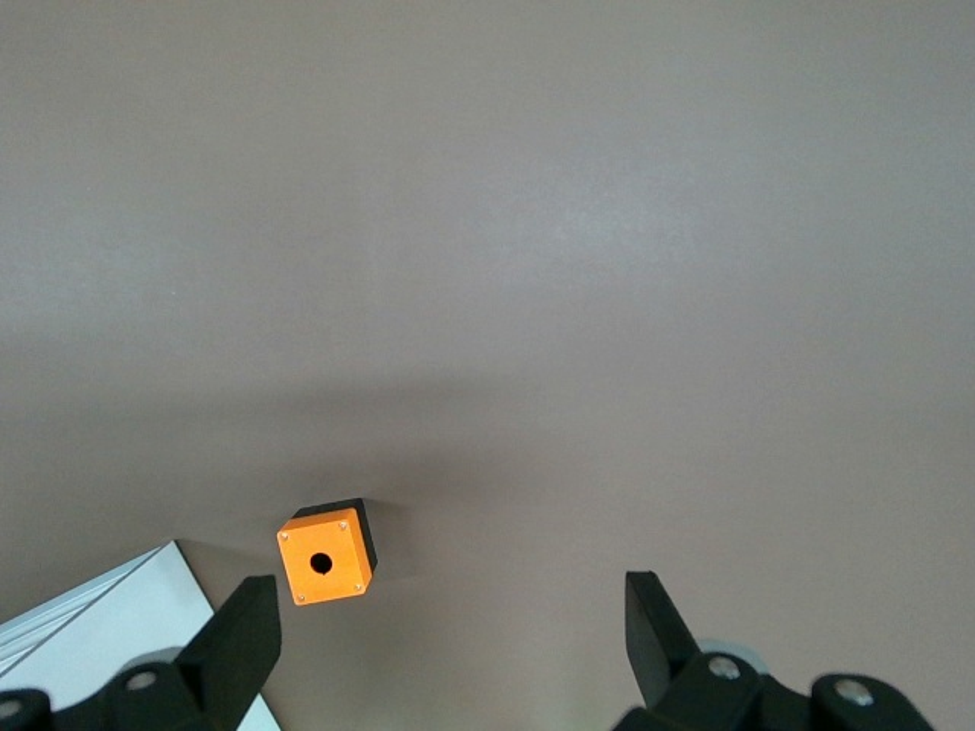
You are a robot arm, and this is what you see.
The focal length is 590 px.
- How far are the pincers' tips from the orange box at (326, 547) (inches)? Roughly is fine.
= 17
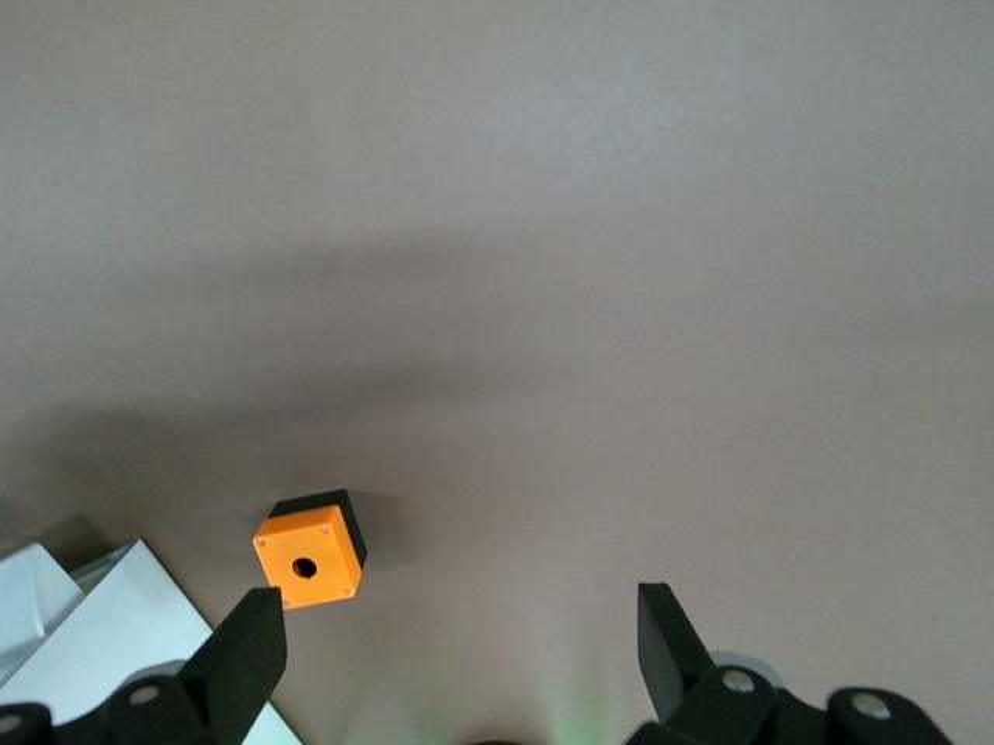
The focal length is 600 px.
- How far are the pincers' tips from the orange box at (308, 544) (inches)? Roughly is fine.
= 16
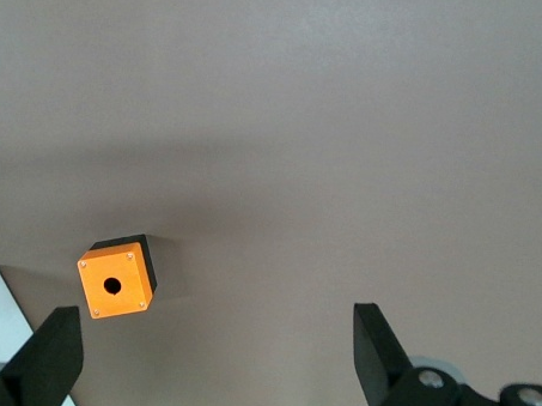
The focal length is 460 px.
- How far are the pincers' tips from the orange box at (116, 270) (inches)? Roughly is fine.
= 17
